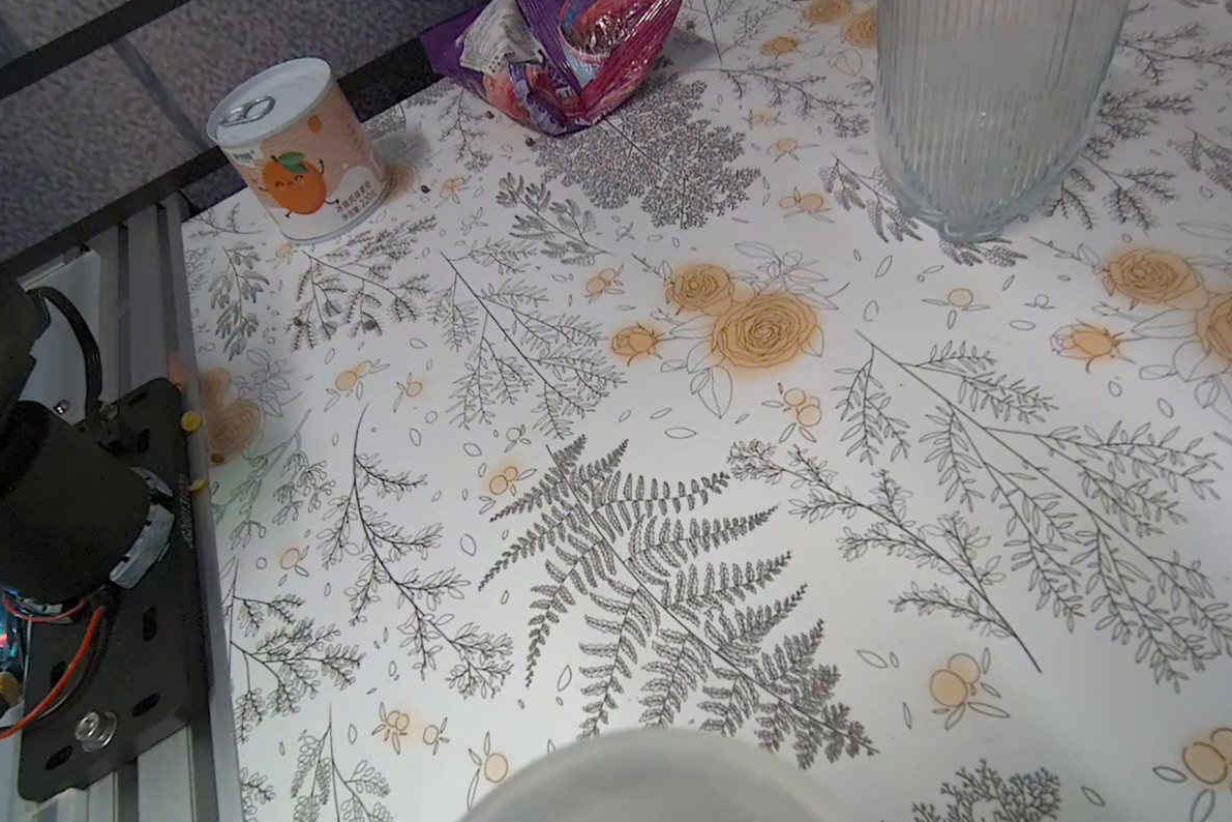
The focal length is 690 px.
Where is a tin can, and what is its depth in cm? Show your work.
Pixel: (282, 127)
Opposite edges: (250, 185), (355, 116)
Size in pixels = √((355 - 250)² + (185 - 116)²) = 126 px
Real size ≈ 6.8 cm
Distance = focal length · real size / size in pixels = 690 · 6.8 / 126 = 37.2 cm
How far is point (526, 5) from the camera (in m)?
0.42
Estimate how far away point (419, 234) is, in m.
0.40
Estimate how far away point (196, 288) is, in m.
0.42
